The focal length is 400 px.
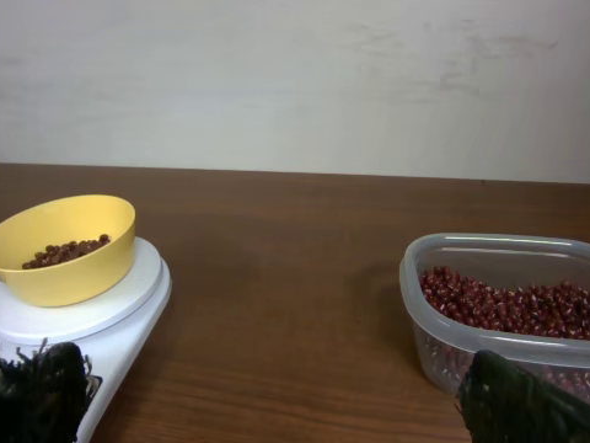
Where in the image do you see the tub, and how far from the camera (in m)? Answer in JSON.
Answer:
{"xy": [535, 316], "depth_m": 0.303}

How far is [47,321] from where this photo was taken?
0.29 m

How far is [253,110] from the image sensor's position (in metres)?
0.59

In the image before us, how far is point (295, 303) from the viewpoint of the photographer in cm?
36.9

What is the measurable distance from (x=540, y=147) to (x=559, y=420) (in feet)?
1.97

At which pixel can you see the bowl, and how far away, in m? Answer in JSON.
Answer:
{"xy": [59, 250], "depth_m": 0.357}

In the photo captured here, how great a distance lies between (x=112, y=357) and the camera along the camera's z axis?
283mm

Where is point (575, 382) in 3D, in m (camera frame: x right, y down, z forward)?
(0.168, 0.096, 0.244)

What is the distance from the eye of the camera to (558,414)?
67 millimetres

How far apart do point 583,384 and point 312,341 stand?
0.18 meters

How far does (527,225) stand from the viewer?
485 millimetres

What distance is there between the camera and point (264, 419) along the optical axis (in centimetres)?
26.8

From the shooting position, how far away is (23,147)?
0.68 meters

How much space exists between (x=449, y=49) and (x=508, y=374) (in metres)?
0.53

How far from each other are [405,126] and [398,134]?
1.5 cm

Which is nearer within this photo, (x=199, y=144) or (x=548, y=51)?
(x=548, y=51)

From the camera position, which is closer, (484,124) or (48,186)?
(484,124)

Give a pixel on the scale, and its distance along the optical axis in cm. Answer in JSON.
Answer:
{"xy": [100, 313], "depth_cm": 30.2}

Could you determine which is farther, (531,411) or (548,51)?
(548,51)

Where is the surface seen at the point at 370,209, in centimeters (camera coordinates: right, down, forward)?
(9.8, -1.5, 52.4)
